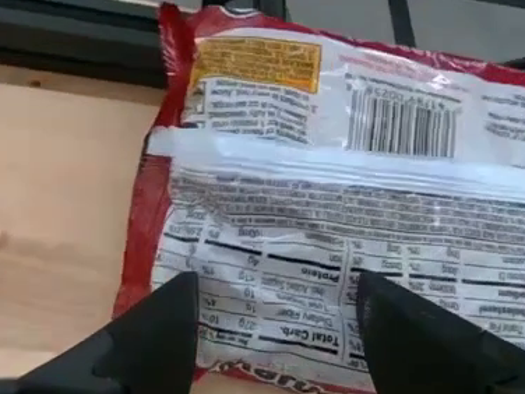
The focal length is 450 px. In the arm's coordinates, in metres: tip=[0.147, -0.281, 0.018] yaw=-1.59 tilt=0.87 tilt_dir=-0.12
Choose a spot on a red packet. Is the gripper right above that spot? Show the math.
Red packet: at (377, 200)
Going straight down, the gripper lands at: (282, 291)
Gap right in the image ≈ 0.022 m
Gap up in the image ≈ 0.019 m
Image right, in the arm's axes = (cos(yaw), sin(yaw)) = (cos(-1.59), sin(-1.59)) = (-0.019, -1.000)
Image up, in the arm's axes = (-sin(yaw), cos(yaw)) = (1.000, -0.019)
Move = gap right · image right + gap up · image up = 0.022 · (-0.019, -1.000) + 0.019 · (1.000, -0.019) = (0.019, -0.022) m
Goal = tip + move = (0.147, -0.281) + (0.019, -0.022) = (0.166, -0.303) m
Length of the move = √(0.019² + (-0.022)²) = 0.029 m
Lined up (within 0.02 m)? 0.029 ≥ 0.02, so no
